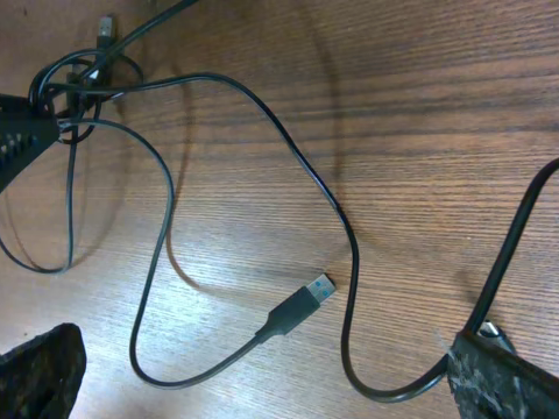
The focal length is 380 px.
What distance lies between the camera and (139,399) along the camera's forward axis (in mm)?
334

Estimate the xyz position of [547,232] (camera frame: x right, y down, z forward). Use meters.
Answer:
(0.109, 0.009, 0.154)

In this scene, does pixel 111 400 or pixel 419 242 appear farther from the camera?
pixel 111 400

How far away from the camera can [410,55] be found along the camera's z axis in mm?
167

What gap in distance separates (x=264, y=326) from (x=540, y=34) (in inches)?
7.84

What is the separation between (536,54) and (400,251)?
0.324 ft

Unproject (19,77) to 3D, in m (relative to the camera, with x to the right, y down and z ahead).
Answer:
(-0.236, -0.120, 0.334)

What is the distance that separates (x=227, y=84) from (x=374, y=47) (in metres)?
0.09

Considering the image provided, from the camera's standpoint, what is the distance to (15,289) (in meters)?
0.42

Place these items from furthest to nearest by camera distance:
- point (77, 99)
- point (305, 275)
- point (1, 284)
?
1. point (1, 284)
2. point (77, 99)
3. point (305, 275)

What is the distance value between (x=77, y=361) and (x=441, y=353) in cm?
16.4

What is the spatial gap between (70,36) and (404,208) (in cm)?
27.9

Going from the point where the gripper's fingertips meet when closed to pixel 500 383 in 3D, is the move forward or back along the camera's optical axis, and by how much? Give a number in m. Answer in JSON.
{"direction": "back", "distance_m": 0.019}

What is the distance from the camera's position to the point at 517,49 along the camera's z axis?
0.485 ft

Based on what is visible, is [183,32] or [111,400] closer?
[183,32]

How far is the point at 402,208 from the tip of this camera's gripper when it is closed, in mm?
113

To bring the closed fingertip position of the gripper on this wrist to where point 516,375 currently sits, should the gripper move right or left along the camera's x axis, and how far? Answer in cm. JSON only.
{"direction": "right", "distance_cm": 4.7}

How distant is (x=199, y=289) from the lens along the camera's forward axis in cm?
26.6

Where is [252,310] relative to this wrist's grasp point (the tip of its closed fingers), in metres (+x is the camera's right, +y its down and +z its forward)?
(-0.015, 0.031, 0.149)

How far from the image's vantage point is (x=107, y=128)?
0.28 m

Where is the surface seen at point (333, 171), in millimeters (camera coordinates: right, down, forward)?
(28, -20, 197)

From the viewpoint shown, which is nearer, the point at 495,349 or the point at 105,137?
the point at 495,349

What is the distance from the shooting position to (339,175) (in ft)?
0.64

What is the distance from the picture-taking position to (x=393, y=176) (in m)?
0.18

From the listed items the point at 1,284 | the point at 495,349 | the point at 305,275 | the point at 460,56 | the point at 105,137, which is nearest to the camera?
the point at 495,349

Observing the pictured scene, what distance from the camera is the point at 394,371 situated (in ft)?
0.66

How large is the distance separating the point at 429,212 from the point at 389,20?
89 millimetres
